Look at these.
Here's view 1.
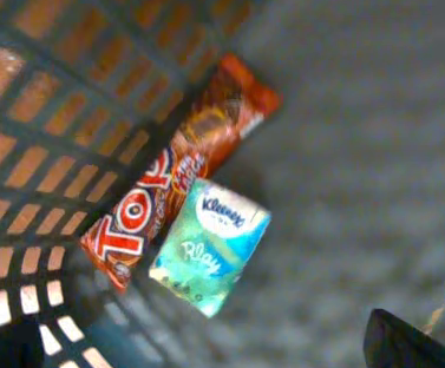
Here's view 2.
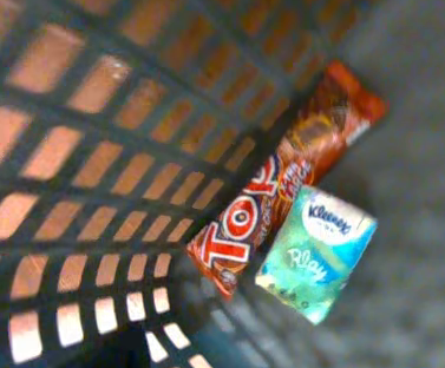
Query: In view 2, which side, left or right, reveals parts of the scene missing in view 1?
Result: left
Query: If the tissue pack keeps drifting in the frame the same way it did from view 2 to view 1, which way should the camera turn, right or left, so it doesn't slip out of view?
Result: left
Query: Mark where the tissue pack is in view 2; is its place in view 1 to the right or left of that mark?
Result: left
